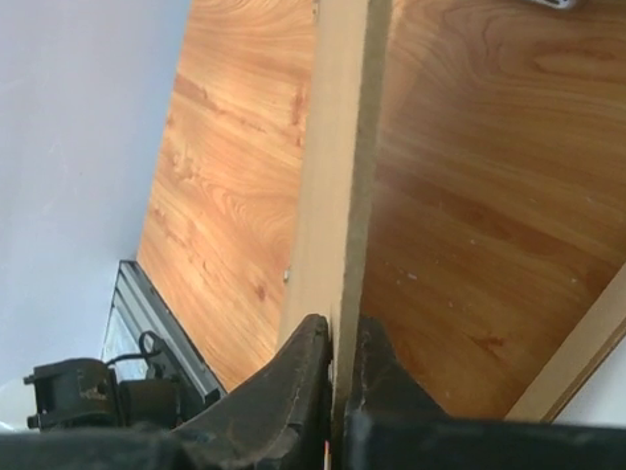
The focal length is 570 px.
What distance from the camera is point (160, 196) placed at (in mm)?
771

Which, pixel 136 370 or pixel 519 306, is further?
pixel 136 370

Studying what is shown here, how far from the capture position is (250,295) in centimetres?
54.6

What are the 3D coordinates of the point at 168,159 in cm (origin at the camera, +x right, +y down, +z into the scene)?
(-18.6, -9.8, 76.5)

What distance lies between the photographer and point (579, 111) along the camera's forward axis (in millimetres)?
280

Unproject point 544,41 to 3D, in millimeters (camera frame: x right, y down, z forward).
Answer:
(126, -105, 302)

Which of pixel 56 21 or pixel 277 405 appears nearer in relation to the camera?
pixel 277 405

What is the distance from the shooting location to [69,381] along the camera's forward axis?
0.568m

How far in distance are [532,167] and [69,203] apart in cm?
68.9

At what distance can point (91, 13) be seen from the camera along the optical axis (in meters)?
0.743

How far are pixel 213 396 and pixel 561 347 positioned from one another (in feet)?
1.332

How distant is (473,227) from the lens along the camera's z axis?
0.330m

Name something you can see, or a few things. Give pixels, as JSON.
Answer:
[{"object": "thin board", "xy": [352, 144]}]

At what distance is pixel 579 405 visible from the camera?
25.4 centimetres

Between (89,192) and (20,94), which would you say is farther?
(89,192)

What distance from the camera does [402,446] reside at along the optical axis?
3.2 cm

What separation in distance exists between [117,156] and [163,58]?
0.150 m

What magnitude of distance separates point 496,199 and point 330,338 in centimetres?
22.4
